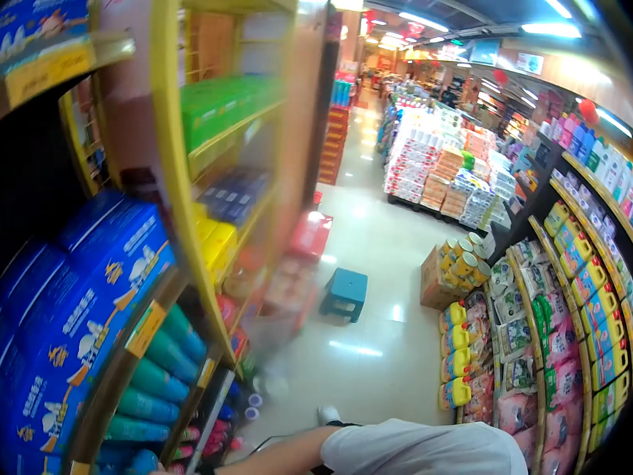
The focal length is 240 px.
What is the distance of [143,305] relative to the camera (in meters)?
0.271

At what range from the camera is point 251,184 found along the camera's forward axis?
0.712 metres

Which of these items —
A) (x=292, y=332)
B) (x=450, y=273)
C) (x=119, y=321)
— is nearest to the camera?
(x=119, y=321)

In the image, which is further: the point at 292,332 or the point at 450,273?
the point at 450,273

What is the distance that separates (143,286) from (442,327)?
1.940m

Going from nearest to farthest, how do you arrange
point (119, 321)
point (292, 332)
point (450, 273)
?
point (119, 321) → point (292, 332) → point (450, 273)

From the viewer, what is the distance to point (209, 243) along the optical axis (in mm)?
488

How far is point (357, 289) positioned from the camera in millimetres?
1530

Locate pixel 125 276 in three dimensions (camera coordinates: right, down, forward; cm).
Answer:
(-23.9, 4.9, 23.5)

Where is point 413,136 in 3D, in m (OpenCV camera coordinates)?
(1.041, -1.053, 2.264)

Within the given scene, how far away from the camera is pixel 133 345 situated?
242mm

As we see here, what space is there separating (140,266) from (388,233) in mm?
2198

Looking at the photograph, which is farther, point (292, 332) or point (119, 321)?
point (292, 332)

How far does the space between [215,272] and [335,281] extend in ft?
3.538

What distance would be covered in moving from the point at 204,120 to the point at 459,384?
175.6 centimetres

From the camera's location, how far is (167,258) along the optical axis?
32.3 centimetres

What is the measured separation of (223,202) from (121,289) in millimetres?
444

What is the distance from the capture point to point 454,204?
8.721ft

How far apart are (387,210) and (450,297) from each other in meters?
1.135

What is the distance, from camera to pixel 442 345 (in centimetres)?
151.8

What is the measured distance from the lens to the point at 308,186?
131.4cm

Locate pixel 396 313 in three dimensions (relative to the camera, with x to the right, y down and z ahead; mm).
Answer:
(632, 586, 1772)
